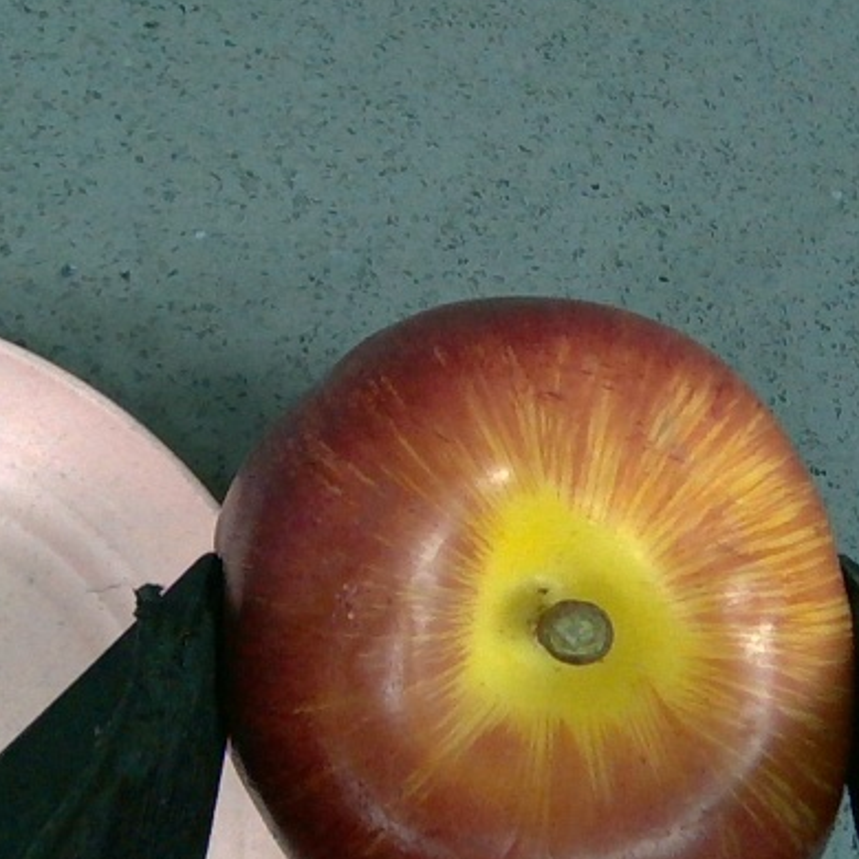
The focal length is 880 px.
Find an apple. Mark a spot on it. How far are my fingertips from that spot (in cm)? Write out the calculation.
Where the fingertips would meet: pixel (526, 588), depth ~ 10.2 cm
Apple: pixel (538, 648), depth ~ 8.3 cm
Ahead = object depth - fingertip depth = 8.3 - 10.2 = -1.9 cm
Right of the fingertips ~ -0.1 cm
Down from the fingertips ~ 0.2 cm
Distance = sqrt(ahead**2 + right**2 + down**2) = sqrt((-1.9)**2 + (-0.1)**2 + 0.2**2) = 1.9 cm
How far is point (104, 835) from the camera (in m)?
0.07
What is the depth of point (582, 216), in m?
0.27
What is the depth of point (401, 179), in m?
0.26
